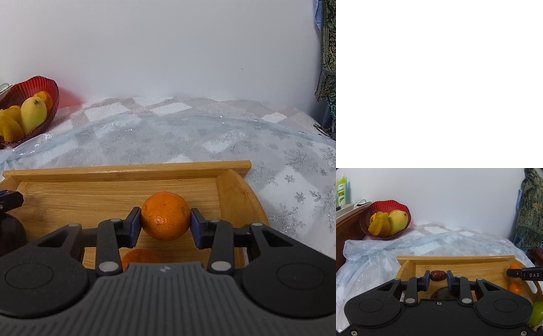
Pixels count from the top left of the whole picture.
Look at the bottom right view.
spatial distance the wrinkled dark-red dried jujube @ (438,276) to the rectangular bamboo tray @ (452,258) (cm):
9.4
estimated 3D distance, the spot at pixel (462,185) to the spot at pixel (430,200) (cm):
19.3
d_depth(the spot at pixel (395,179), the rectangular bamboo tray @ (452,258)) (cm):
12.7
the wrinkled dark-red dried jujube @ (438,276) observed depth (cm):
14.3
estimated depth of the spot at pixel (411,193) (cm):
41.8
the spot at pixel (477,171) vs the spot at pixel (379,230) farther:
spot at pixel (477,171)
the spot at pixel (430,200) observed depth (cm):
45.1
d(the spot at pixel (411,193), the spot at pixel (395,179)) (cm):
12.5
